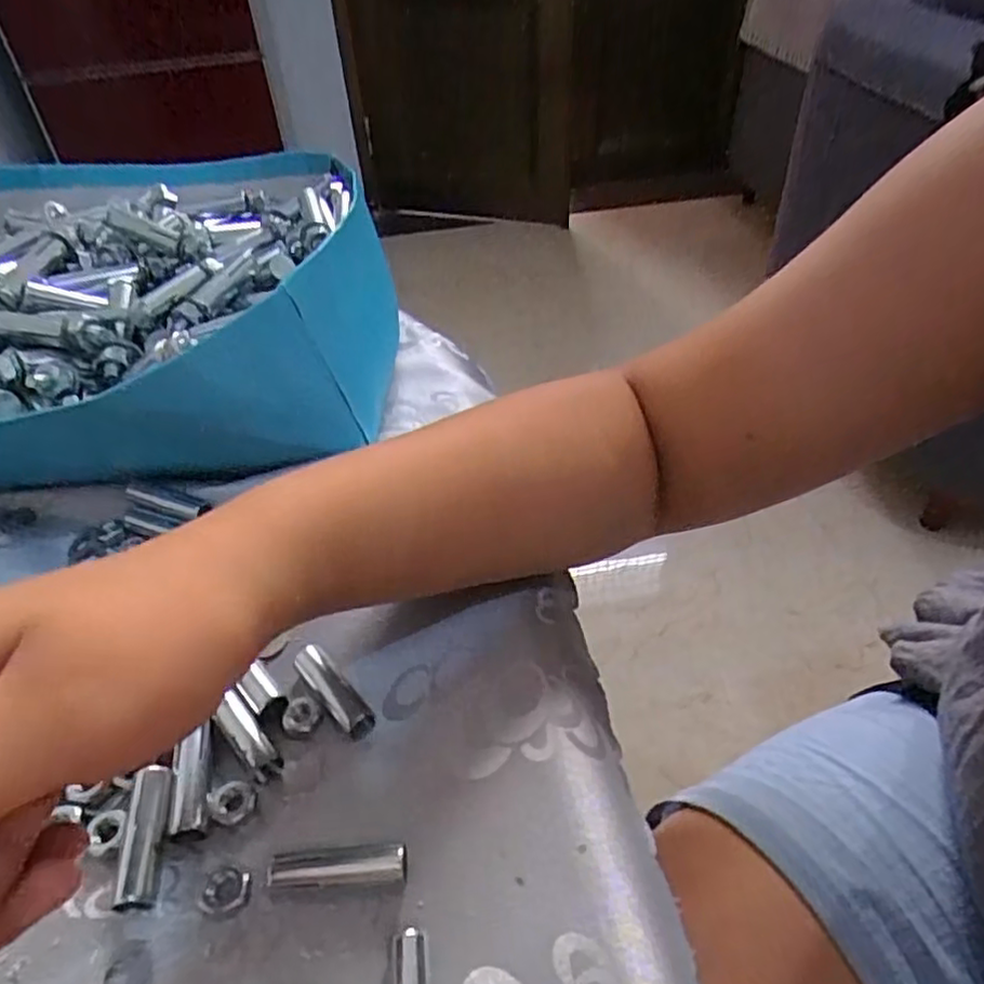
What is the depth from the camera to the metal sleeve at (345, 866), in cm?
20.4
